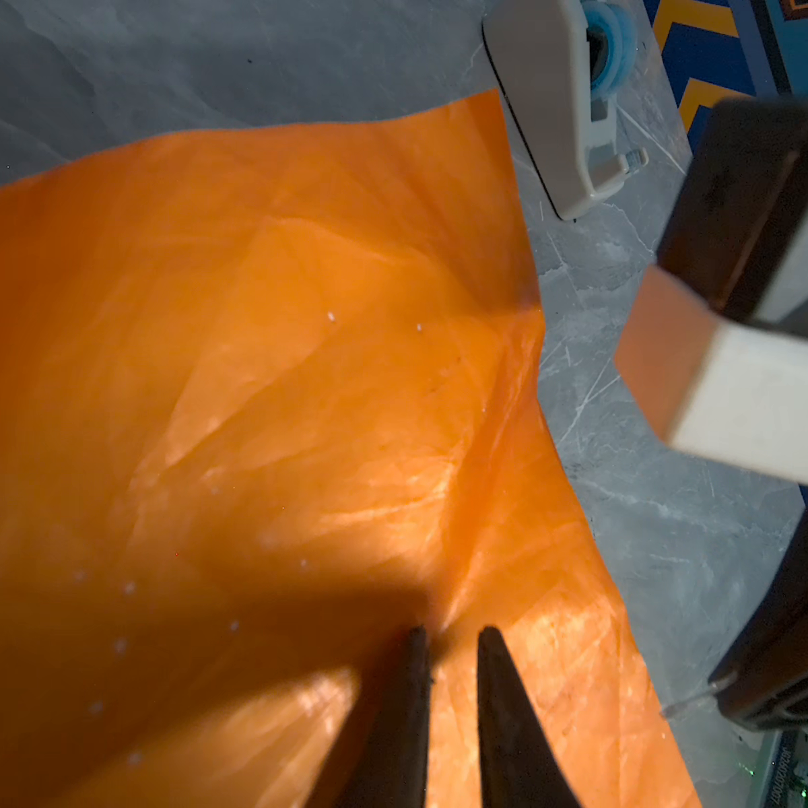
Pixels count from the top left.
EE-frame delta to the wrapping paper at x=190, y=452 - left 3.9 cm, then up 5.2 cm, then back 0.7 cm
